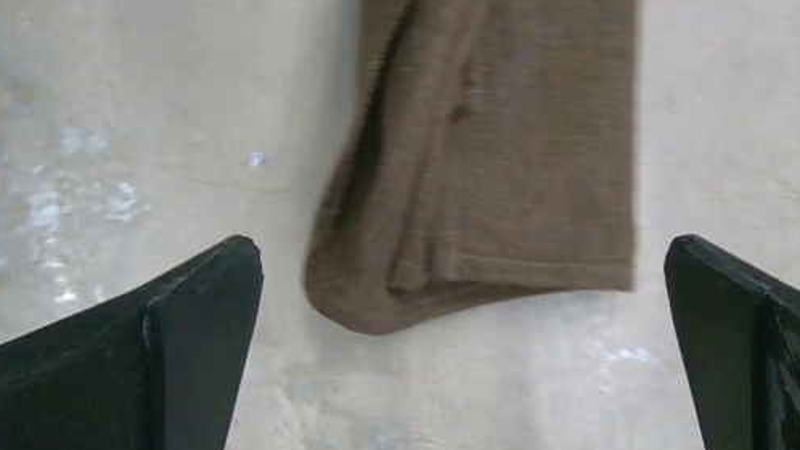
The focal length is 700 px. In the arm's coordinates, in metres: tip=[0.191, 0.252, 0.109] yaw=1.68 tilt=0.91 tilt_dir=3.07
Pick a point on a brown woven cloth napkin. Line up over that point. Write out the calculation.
Brown woven cloth napkin: at (474, 214)
Going straight down, the gripper lands at: (412, 224)
Gap right in the picture ≈ 0.023 m
Gap up in the picture ≈ 0.002 m
Picture right, in the arm's axes = (cos(yaw), sin(yaw)) = (cos(1.68), sin(1.68)) = (-0.109, 0.994)
Picture up, in the arm's axes = (-sin(yaw), cos(yaw)) = (-0.994, -0.109)
Move = gap right × picture right + gap up × picture up = 0.023 × (-0.109, 0.994) + 0.002 × (-0.994, -0.109) = (-0.004, 0.023) m
Target = tip + move = (0.191, 0.252) + (-0.004, 0.023) = (0.187, 0.275) m
Distance to move = √((-0.004)² + 0.023²) = 0.023 m
Lined up to begin with (within 0.02 m)? 0.023 ≥ 0.02, so no
